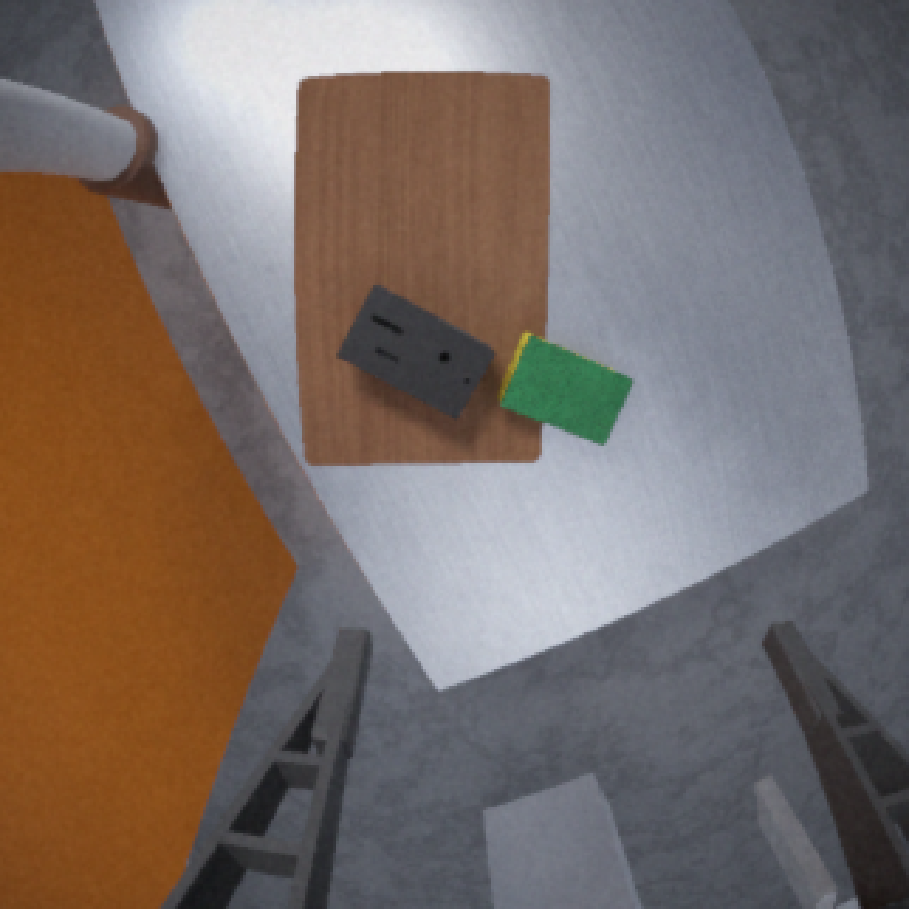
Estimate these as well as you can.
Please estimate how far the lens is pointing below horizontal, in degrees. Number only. 73
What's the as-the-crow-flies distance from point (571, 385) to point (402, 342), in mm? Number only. 152
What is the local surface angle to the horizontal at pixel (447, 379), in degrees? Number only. 0
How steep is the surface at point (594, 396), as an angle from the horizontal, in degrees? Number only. 0
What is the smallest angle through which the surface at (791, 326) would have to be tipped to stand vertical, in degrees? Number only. 90
